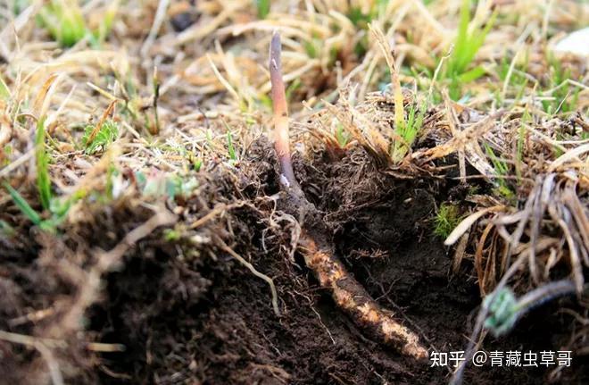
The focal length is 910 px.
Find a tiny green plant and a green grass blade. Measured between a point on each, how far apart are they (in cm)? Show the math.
Tiny green plant: pixel (520, 305), depth: about 21.0 cm
Green grass blade: pixel (42, 166), depth: about 21.9 cm
Offset across the image: about 11.8 cm
Depth offset = 21.9 - 21.0 = 0.9 cm
Straight-line distance = sqrt(offset across the image^2 + depth offset^2) = sqrt(11.8^2 + 0.9^2) = 11.8 cm
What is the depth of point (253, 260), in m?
0.237
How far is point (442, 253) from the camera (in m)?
0.250
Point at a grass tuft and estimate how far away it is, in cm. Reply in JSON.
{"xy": [446, 220], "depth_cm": 24.6}
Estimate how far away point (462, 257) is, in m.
0.244
